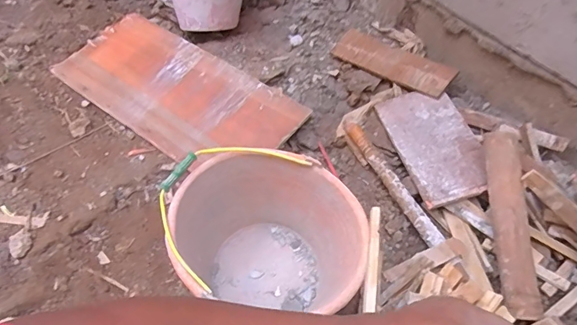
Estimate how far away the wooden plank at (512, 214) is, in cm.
83.7
